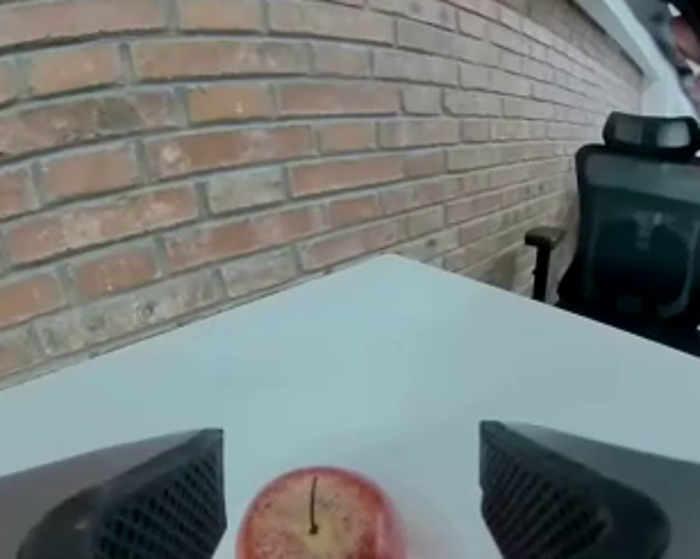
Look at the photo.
[INFO] real distance the spot at [623, 57] to the spot at [553, 130] (cm): 120.5
[INFO] the spot at [623, 57] depth (from camera) (cm): 137.7
[INFO] line length the spot at [123, 69] to the spot at [414, 76] (cm): 46.0
